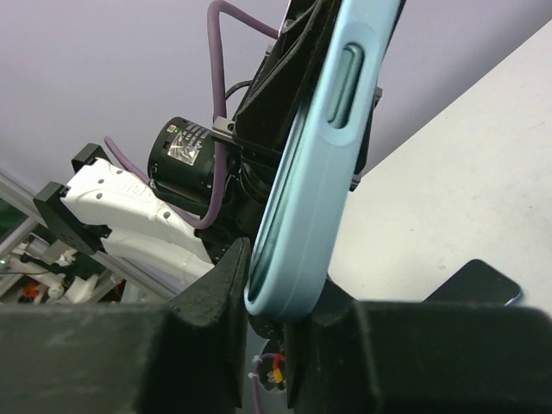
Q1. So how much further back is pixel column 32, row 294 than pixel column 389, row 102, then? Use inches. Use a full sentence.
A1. Pixel column 32, row 294 is farther from the camera than pixel column 389, row 102 by 66.3 inches.

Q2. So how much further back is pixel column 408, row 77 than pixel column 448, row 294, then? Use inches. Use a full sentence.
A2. Pixel column 408, row 77 is farther from the camera than pixel column 448, row 294 by 10.9 inches.

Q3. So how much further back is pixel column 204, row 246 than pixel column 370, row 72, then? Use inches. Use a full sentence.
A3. Pixel column 204, row 246 is farther from the camera than pixel column 370, row 72 by 9.7 inches.

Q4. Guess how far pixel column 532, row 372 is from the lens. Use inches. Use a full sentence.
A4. The distance from the camera to pixel column 532, row 372 is 1.2 inches.

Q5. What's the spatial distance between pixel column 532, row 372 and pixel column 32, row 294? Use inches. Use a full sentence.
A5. In the real scene, pixel column 532, row 372 and pixel column 32, row 294 are separated by 117.7 inches, point to point.

